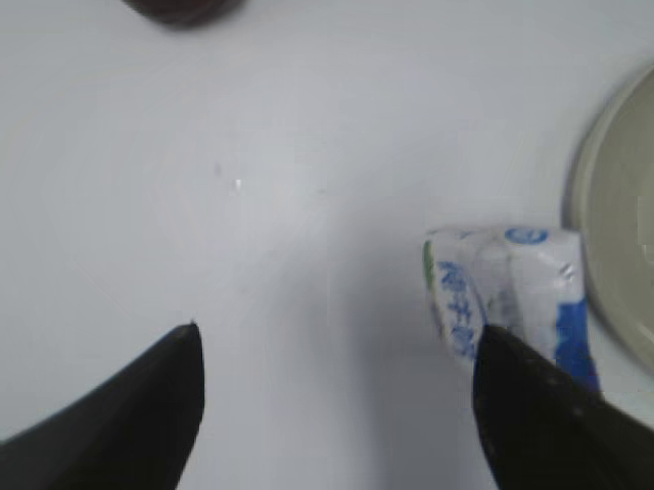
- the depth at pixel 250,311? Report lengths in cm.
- 27.4 cm or so.
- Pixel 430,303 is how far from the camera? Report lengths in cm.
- The depth is 27.2 cm.
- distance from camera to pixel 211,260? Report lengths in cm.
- Pixel 211,260 sits about 27.3 cm away.
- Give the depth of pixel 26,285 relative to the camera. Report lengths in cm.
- Maybe 27.5 cm.
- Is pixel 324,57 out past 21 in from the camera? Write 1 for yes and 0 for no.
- 0
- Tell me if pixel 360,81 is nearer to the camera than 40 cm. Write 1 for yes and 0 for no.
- 1
